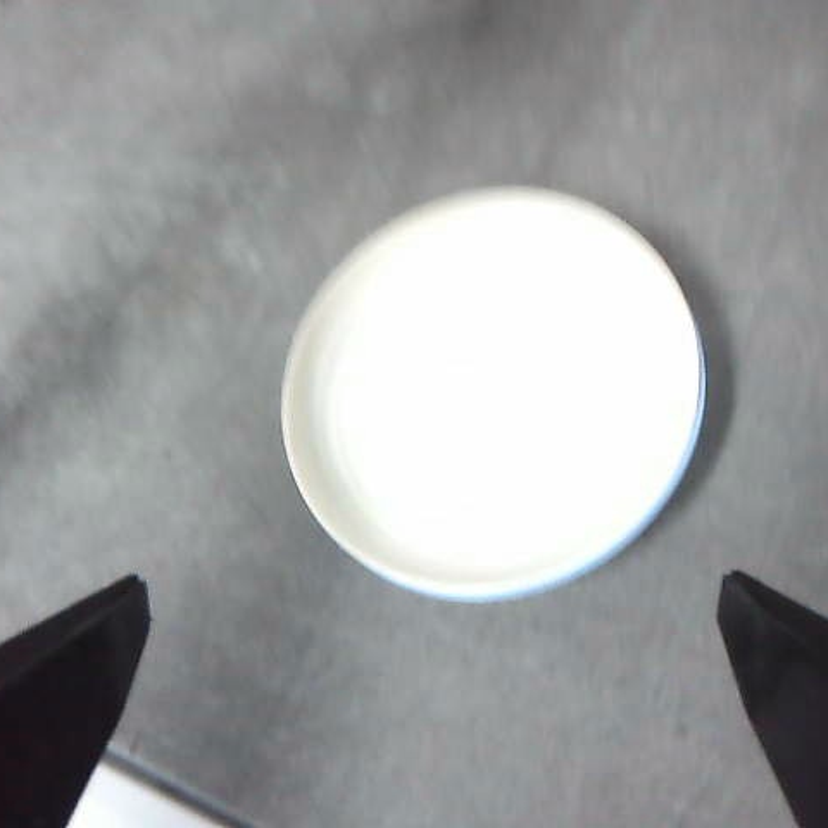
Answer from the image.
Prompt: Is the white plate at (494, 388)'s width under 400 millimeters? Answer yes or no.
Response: yes

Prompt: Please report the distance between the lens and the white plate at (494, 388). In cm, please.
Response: 39 centimeters

